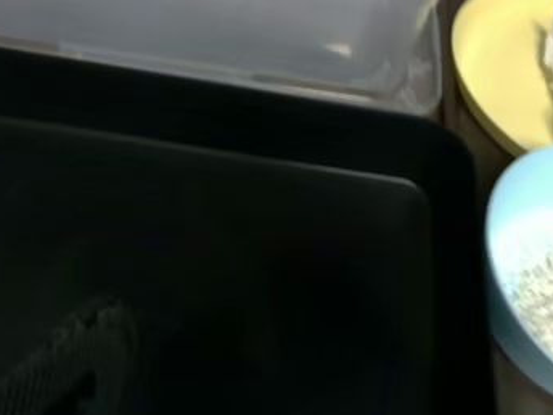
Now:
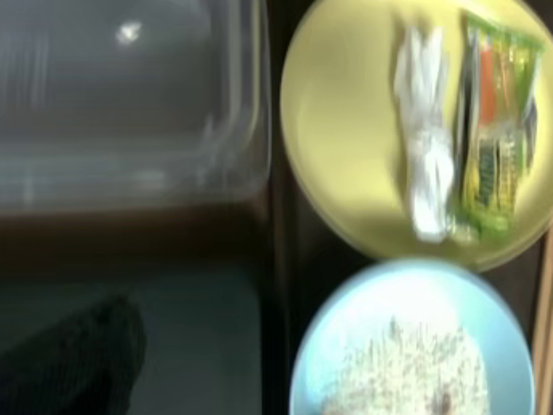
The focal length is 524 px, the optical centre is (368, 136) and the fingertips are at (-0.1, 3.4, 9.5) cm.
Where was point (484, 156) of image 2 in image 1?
out of view
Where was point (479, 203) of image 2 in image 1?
out of view
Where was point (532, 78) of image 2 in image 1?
out of view
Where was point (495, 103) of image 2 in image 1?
out of view
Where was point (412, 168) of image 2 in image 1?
out of view
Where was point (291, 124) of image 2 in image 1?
[461, 65]
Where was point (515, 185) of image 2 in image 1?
out of view
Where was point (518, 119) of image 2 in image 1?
out of view
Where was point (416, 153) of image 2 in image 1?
out of view
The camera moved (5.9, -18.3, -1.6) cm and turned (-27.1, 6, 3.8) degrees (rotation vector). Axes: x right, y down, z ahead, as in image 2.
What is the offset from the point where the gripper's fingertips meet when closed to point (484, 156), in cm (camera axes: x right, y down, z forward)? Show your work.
Match in image 1: out of view, so can't triangulate
Estimated depth: about 31.8 cm
Right of the camera = (x - centre x) * depth / focal length = (484 - 368) * 31.8 / 524 = 7.0 cm
Down from the camera = (y - centre y) * depth / focal length = (156 - 136) * 31.8 / 524 = 1.2 cm
From the fingertips = (right, down, depth) - fingertips = (7.0, 1.2, 31.8) - (-0.1, 3.4, 9.5) = (7.1, -2.2, 22.3) cm
Between the fingers? no
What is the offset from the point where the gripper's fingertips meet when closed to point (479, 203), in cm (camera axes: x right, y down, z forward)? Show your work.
Match in image 1: out of view, so can't triangulate
Estimated depth: about 30.6 cm
Right of the camera = (x - centre x) * depth / focal length = (479 - 368) * 30.6 / 524 = 6.5 cm
Down from the camera = (y - centre y) * depth / focal length = (203 - 136) * 30.6 / 524 = 3.9 cm
From the fingertips = (right, down, depth) - fingertips = (6.5, 3.9, 30.6) - (-0.1, 3.4, 9.5) = (6.6, 0.5, 21.1) cm
Between the fingers? no
